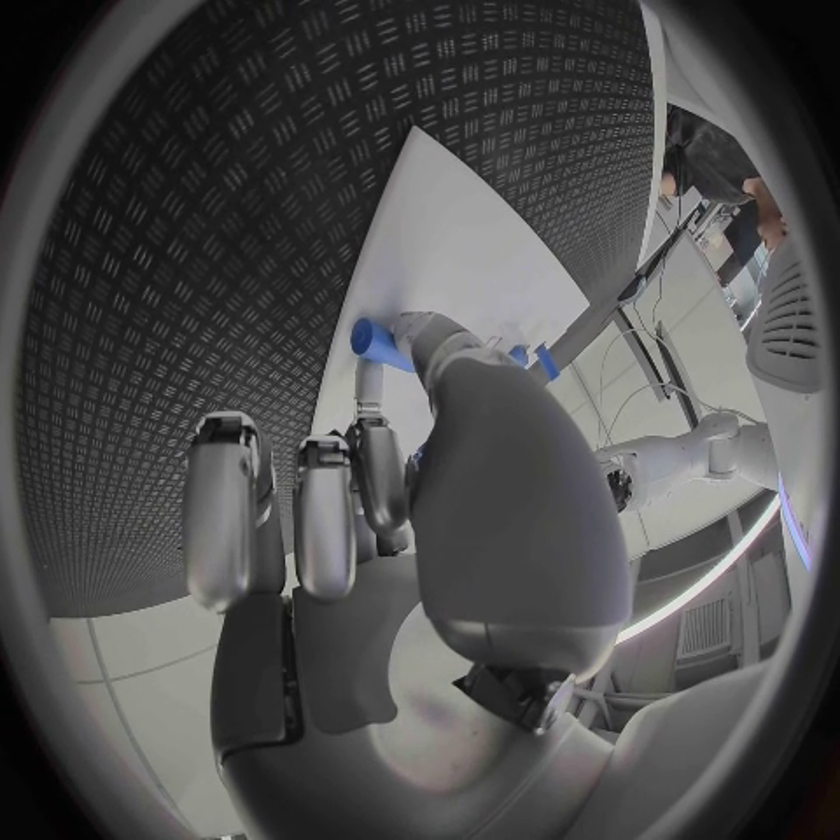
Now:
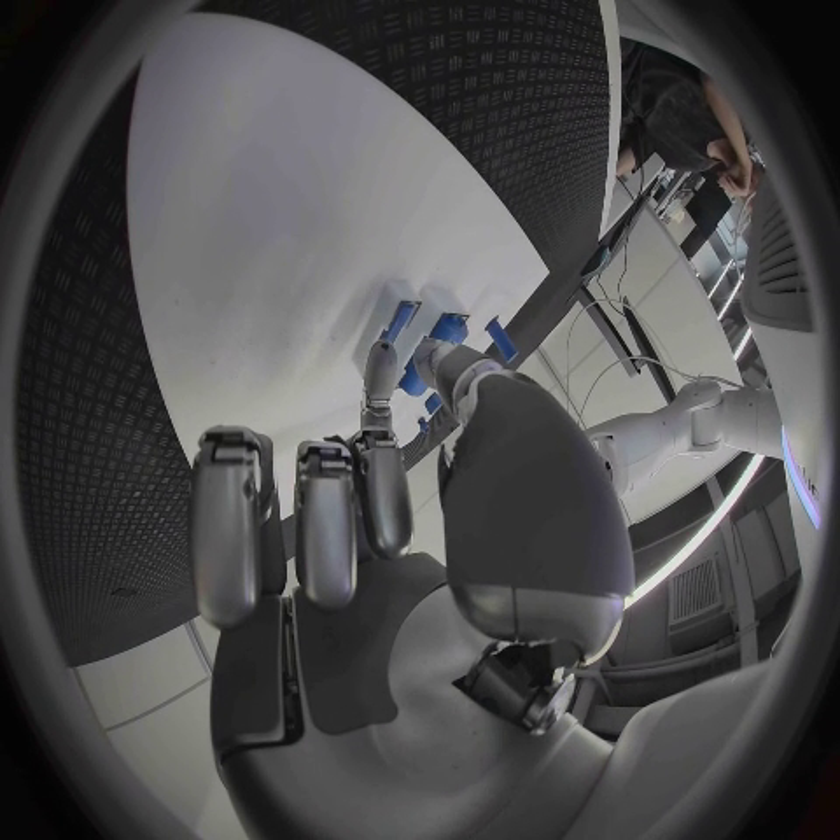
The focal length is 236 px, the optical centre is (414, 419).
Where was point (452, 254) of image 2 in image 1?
[523, 301]
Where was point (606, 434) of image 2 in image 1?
[631, 452]
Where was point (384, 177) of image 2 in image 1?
[498, 260]
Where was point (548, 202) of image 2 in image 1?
[594, 255]
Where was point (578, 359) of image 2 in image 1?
[610, 378]
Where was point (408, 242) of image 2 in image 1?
[500, 296]
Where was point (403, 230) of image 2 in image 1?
[499, 289]
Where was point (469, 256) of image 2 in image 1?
[533, 301]
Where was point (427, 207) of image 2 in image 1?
[516, 274]
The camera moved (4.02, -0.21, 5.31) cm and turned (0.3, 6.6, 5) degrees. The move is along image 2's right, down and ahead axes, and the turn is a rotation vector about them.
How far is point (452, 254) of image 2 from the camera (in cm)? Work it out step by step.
Match in image 1: (523, 301)
Lens distortion: too large to triangulate
Depth by eye ≈ 13.7 cm
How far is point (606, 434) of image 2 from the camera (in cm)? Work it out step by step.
Match in image 1: (631, 452)
Lens distortion: too large to triangulate
Depth by eye ≈ 32.5 cm
